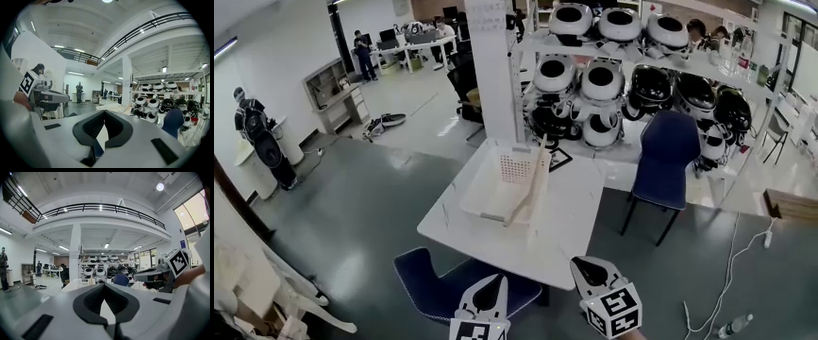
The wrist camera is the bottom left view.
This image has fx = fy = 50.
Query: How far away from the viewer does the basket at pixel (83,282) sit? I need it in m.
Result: 0.609 metres
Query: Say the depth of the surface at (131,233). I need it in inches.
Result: 105.1 inches
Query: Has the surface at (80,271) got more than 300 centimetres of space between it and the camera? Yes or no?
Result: No
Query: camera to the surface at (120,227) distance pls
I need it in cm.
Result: 176.6 centimetres
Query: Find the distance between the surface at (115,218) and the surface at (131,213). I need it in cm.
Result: 123.7 centimetres
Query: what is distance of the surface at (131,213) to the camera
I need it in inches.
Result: 80.5 inches
